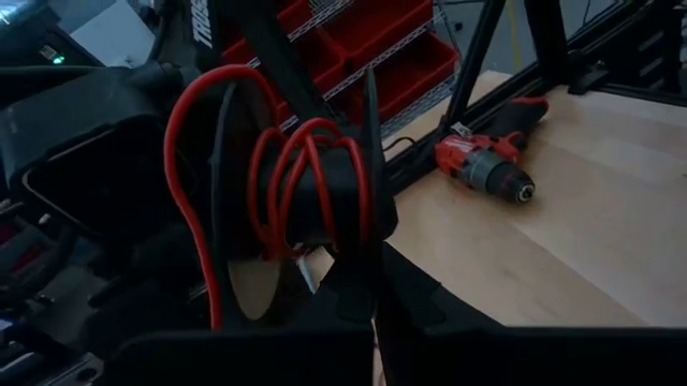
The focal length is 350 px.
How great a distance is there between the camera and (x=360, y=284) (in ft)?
0.24

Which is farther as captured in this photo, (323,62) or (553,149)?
(323,62)

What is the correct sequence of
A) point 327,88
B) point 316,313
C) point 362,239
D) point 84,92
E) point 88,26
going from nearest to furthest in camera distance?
point 316,313 < point 362,239 < point 84,92 < point 327,88 < point 88,26

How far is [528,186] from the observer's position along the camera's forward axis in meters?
0.40

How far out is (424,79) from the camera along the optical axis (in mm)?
1882

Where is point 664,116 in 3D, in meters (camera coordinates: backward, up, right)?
(-0.413, 0.096, 0.384)

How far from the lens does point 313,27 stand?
1713 millimetres

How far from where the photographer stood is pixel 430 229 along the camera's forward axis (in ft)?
1.56

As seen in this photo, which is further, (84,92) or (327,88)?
(327,88)

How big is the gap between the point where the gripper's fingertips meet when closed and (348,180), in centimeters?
2.6

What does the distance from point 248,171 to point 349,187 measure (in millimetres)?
33

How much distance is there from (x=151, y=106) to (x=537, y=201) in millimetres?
426

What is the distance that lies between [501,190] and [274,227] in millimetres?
377

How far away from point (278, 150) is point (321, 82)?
5.769 ft

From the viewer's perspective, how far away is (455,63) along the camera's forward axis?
1.90 meters

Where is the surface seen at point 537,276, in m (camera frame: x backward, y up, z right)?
(-0.352, -0.082, 0.195)

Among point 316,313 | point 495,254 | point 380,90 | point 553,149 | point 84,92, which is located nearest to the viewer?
point 316,313

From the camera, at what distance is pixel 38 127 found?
116 mm

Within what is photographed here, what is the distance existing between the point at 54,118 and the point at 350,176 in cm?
10.3

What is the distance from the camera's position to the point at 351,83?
1.84 meters

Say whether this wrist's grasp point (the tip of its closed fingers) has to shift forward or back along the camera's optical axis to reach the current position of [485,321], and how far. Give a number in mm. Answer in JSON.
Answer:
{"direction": "back", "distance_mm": 49}

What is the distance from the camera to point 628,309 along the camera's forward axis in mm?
289

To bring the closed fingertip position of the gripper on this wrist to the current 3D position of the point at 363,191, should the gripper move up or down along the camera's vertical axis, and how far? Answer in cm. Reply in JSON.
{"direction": "up", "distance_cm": 2.0}

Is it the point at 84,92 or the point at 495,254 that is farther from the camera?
the point at 495,254

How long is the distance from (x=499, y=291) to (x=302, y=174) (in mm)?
323

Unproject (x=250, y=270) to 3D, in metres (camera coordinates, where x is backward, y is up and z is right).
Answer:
(-0.111, -0.024, -0.030)

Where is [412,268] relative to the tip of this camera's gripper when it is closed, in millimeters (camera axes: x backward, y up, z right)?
(27, 2, 6)
